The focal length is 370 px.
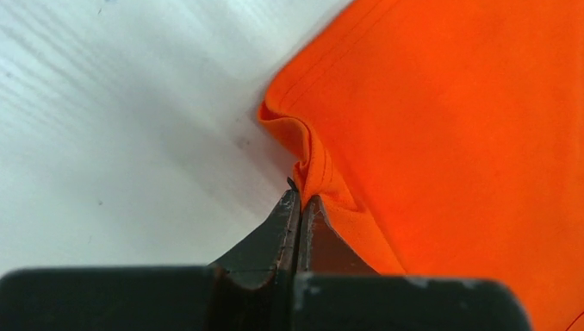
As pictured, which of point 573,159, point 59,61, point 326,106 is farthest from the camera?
point 573,159

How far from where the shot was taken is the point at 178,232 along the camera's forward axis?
20.9 centimetres

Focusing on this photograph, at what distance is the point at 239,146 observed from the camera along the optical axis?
20.0cm

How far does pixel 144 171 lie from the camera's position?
0.619 feet

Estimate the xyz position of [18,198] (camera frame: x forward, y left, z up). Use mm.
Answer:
(175, 123, -15)

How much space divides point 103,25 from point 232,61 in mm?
55

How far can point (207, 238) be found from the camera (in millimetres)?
216

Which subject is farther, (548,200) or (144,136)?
(548,200)

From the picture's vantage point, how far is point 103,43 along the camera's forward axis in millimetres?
161

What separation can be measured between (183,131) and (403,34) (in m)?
0.13

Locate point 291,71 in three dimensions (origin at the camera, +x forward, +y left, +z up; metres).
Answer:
(0.193, 0.000, 0.048)

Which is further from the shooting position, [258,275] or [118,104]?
[118,104]

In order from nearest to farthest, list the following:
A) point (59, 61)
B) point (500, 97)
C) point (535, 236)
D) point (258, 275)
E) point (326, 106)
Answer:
point (258, 275) → point (59, 61) → point (326, 106) → point (500, 97) → point (535, 236)

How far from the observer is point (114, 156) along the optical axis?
18.1 centimetres

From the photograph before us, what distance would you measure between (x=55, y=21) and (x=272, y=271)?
0.14 metres

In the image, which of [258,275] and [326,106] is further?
[326,106]

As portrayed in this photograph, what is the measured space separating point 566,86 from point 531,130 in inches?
1.67

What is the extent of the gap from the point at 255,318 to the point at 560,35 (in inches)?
11.93

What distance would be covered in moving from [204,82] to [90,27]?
51 millimetres

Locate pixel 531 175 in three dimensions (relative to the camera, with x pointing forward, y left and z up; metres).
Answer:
(0.296, -0.200, -0.008)

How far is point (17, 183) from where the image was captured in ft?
0.56

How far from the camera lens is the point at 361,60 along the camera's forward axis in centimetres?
20.5

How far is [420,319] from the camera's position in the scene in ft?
0.10
